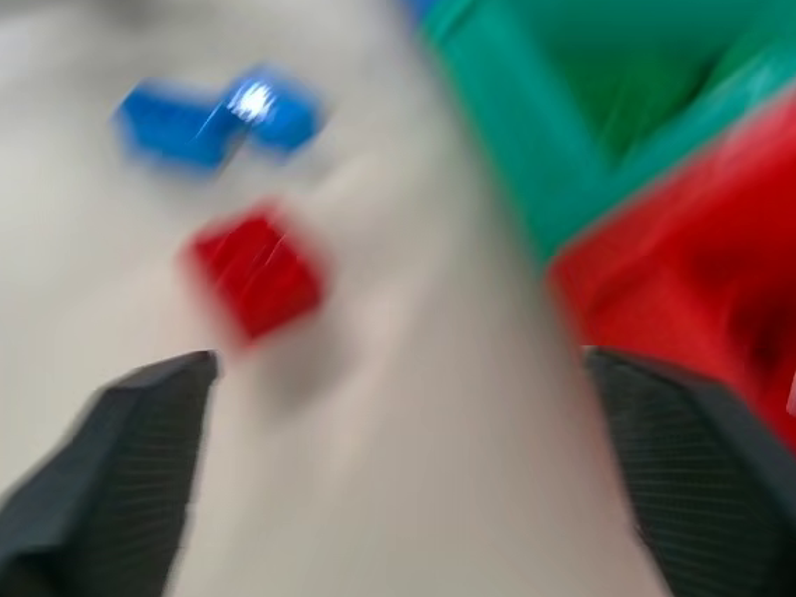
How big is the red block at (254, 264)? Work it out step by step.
Real span: about 3.3 cm
Edge pixels: (228, 223), (291, 321)
Span in the image = sqrt((291 - 228)^2 + (321 - 223)^2) = 117 px
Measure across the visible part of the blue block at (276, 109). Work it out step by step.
Real span: about 3.3 cm
Edge pixels: (242, 75), (307, 140)
Span in the image = sqrt((307 - 242)^2 + (140 - 75)^2) = 92 px
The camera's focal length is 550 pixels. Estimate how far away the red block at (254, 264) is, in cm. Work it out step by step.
Depth = focal length * real span / span in the image = 550 * 3.3 / 117 = 15.5 cm
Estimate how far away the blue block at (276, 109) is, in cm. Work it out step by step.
Depth = focal length * real span / span in the image = 550 * 3.3 / 92 = 19.7 cm
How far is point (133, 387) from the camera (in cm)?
7.4
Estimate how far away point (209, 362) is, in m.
0.099
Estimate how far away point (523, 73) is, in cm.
16.9
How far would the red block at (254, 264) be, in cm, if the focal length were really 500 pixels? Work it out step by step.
Depth = focal length * real span / span in the image = 500 * 3.3 / 117 = 14.1 cm
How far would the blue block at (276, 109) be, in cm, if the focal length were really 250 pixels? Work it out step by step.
Depth = focal length * real span / span in the image = 250 * 3.3 / 92 = 9.0 cm
